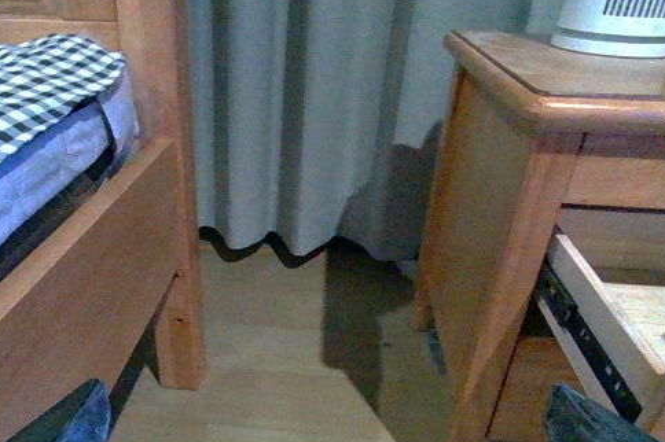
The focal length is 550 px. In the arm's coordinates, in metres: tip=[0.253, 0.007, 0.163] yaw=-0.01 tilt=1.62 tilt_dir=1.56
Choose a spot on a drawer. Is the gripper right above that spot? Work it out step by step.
Drawer: at (628, 363)
Where the gripper would land: below the picture
Offset right in the picture ≈ 0.222 m
Offset up in the picture ≈ 0.203 m
Picture right, in the arm's axes = (cos(yaw), sin(yaw)) = (cos(-0.01), sin(-0.01)) = (1.000, -0.010)
Picture up, in the arm's axes = (-sin(yaw), cos(yaw)) = (0.010, 1.000)
Move = offset right × picture right + offset up × picture up = 0.222 × (1.000, -0.010) + 0.203 × (0.010, 1.000) = (0.224, 0.201) m
Goal = tip + move = (0.253, 0.007) + (0.224, 0.201) = (0.477, 0.208) m
Length of the move = √(0.224² + 0.201²) = 0.301 m
Lined up (within 0.02 m)? 0.301 ≥ 0.02, so no
